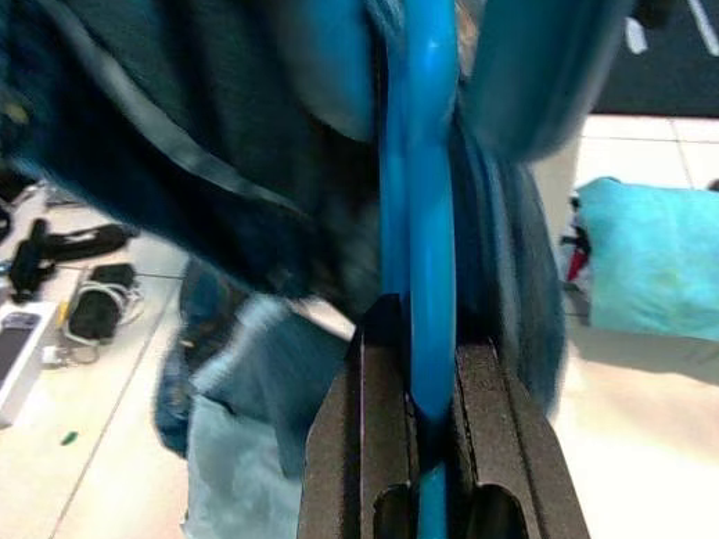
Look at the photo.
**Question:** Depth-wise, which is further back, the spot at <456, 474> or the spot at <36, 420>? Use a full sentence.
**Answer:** Of the spot at <456, 474> and the spot at <36, 420>, the one farther from the camera is the spot at <36, 420>.

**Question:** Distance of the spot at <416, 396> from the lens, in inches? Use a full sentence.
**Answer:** Looking through the camera, the spot at <416, 396> is about 3.1 inches away.

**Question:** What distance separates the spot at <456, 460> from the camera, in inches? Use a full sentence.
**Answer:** The z-distance from the camera to the spot at <456, 460> is 2.9 inches.

